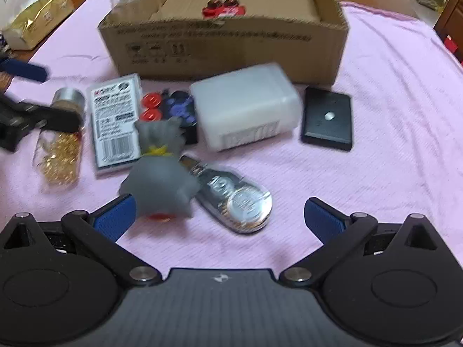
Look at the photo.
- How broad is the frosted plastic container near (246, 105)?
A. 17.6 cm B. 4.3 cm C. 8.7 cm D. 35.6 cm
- C. 8.7 cm
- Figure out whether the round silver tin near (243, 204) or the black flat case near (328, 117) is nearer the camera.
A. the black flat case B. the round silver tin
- B. the round silver tin
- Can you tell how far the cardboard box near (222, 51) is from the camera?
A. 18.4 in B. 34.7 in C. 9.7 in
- C. 9.7 in
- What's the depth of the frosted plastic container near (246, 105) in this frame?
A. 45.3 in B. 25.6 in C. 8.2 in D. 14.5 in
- C. 8.2 in
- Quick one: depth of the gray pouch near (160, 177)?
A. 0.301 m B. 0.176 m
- B. 0.176 m
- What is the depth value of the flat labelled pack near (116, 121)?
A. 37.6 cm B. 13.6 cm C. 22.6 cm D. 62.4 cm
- C. 22.6 cm
